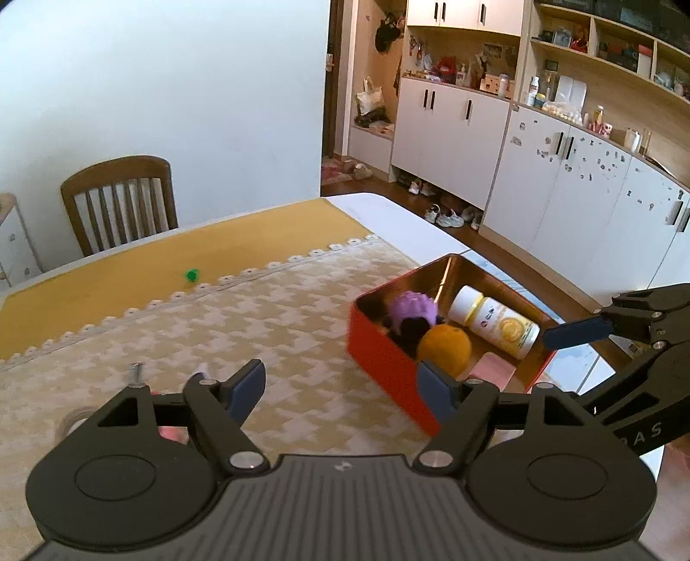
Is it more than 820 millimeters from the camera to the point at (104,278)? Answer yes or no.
no
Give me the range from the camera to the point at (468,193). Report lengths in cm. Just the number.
209.1
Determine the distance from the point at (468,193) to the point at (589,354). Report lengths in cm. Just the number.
197.3
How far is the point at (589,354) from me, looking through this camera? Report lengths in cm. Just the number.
35.1
